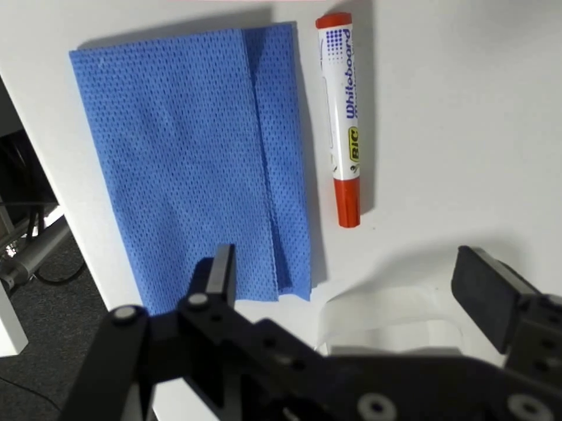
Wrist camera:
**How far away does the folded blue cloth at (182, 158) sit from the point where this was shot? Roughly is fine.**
28 cm

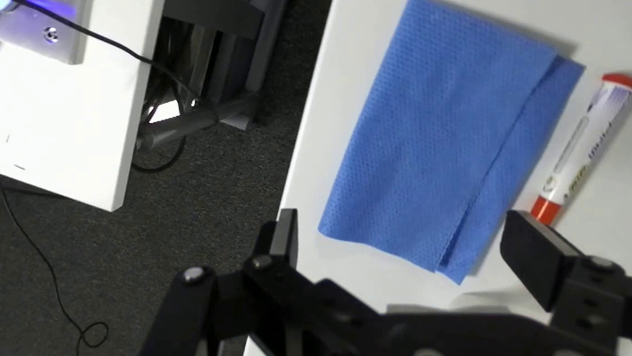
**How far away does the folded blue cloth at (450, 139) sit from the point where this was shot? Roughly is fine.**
30 cm

